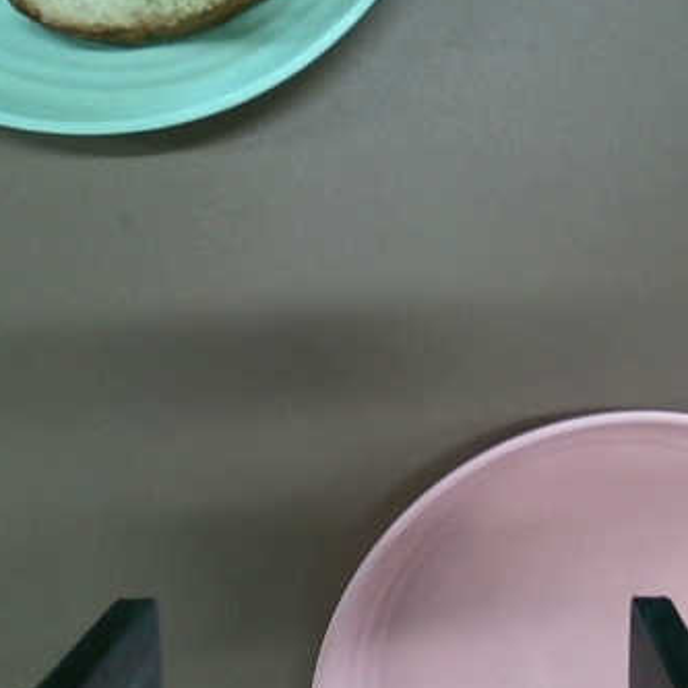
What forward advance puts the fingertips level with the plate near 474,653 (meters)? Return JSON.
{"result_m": 0.097}
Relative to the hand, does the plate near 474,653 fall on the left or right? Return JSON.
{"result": "right"}
